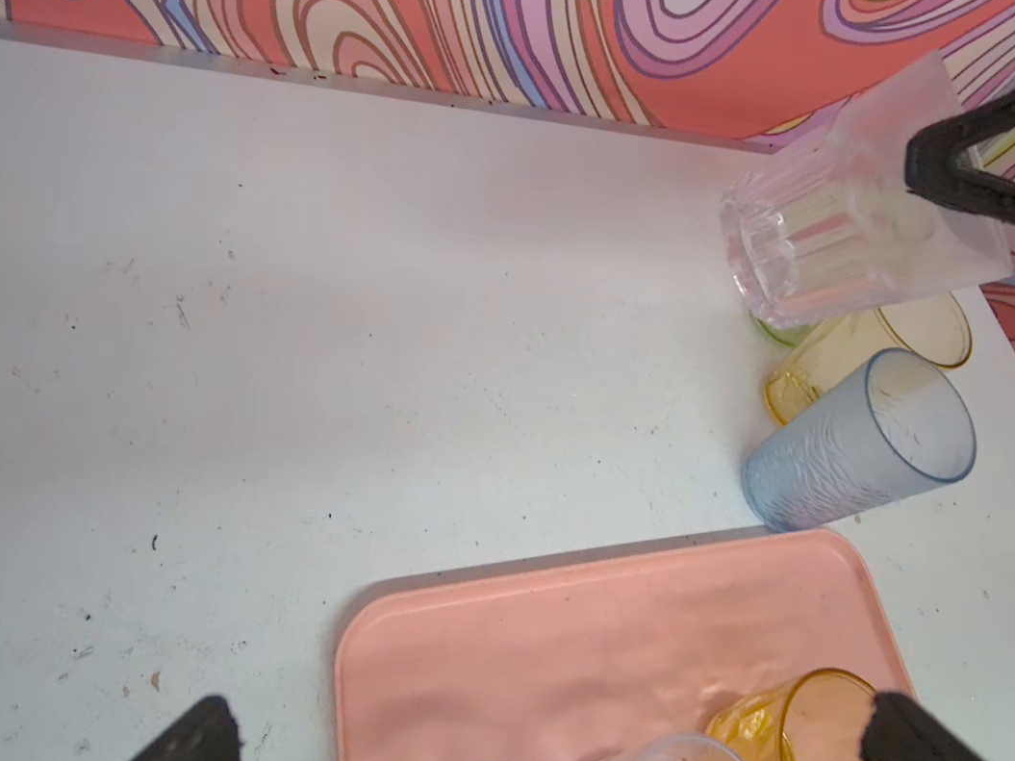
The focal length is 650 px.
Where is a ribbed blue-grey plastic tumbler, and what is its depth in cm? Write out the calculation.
Pixel: (882, 441)
Opposite edges: (835, 386), (874, 506)
Size in the image = √((874 - 835)² + (506 - 386)²) = 126 px
Actual size ≈ 7.4 cm
Depth = focal length · actual size / size in the image = 650 · 7.4 / 126 = 38.2 cm
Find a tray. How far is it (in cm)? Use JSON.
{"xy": [536, 670], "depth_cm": 37.6}
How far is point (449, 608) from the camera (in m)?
0.375
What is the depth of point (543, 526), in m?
0.422
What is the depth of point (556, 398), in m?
0.471
